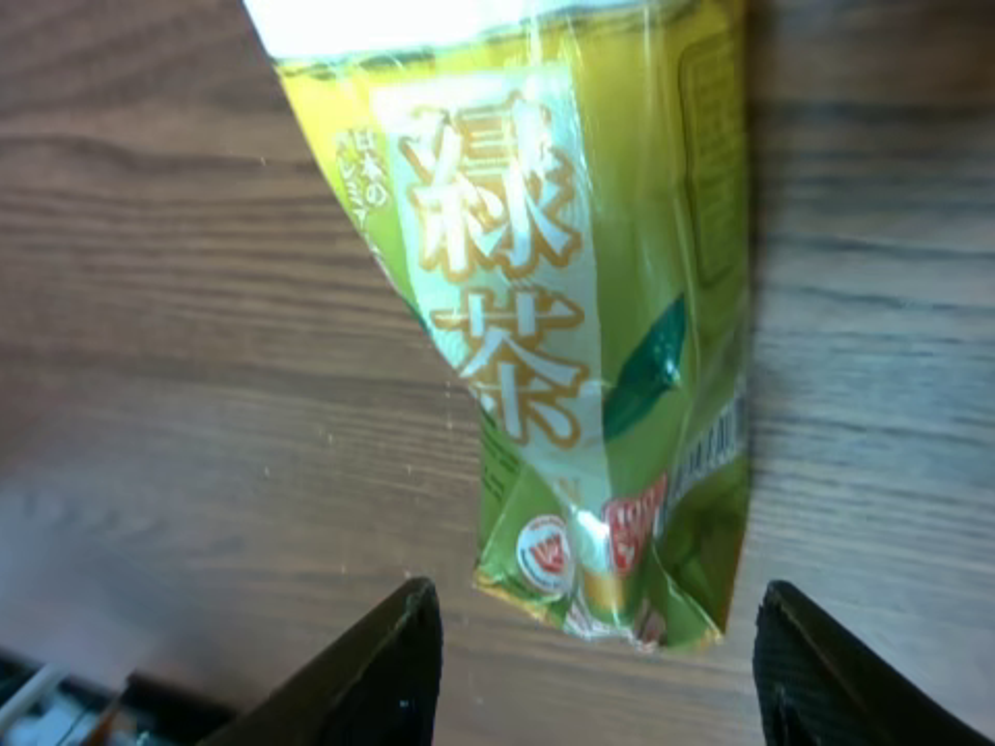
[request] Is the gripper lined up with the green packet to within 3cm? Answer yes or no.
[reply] no
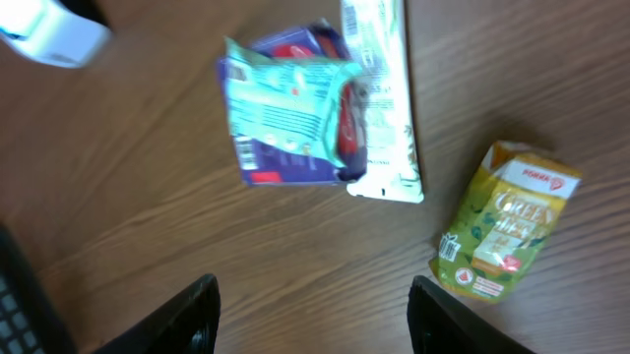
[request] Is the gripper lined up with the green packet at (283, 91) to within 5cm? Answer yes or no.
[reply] yes
